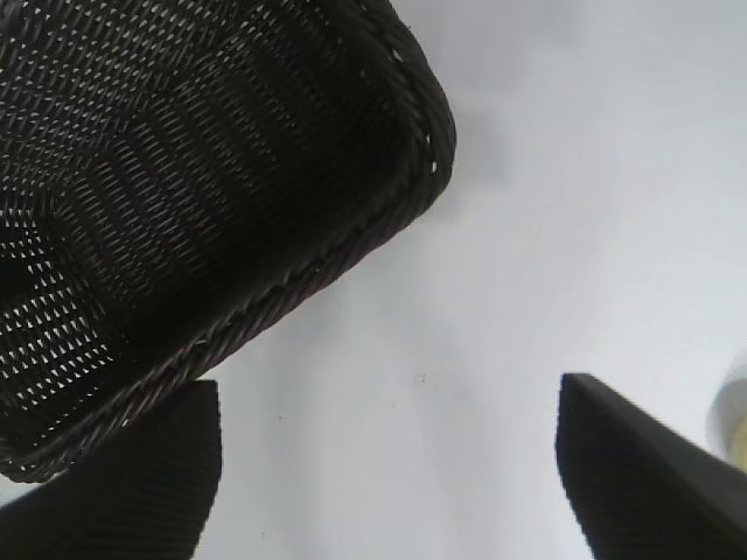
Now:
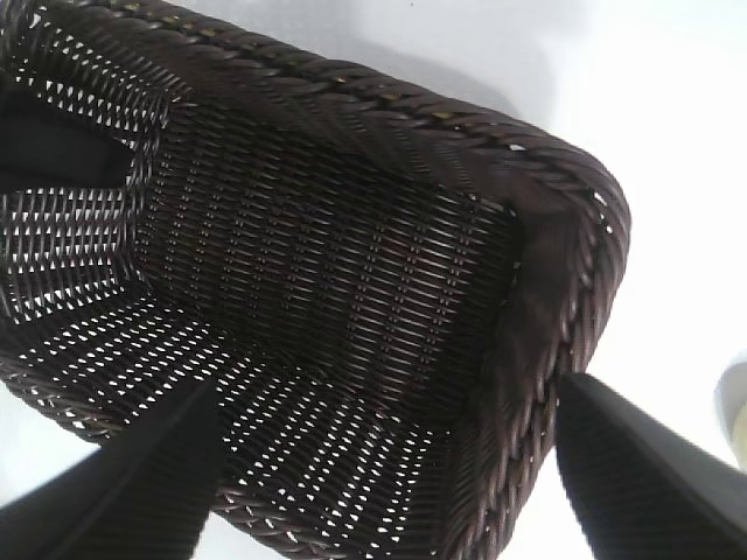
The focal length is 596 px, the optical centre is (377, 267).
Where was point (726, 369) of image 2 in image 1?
[722, 386]
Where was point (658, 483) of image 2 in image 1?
on the gripper
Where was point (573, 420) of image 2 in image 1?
on the gripper
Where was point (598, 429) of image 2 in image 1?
on the gripper
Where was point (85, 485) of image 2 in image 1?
on the gripper
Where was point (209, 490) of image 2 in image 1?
on the gripper
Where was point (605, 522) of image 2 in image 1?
on the gripper
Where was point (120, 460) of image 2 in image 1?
on the gripper
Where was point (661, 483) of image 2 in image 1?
on the gripper
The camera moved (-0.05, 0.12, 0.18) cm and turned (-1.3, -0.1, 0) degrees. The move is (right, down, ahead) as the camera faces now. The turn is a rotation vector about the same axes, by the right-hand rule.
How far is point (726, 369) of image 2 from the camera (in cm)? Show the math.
In image 1: (722, 386)
Lens distortion: small
Corrected for the turn = (722, 386) rotated by (1.3, 0.1, 0) degrees = (722, 372)
Parallax in x = 722 - 726 = -4 px, too small to triangulate
Estimated depth ≈ 29.2 cm
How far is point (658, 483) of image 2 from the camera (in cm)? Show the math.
In image 1: it moves with the camera, so can't triangulate
Estimated depth ≈ 8.3 cm
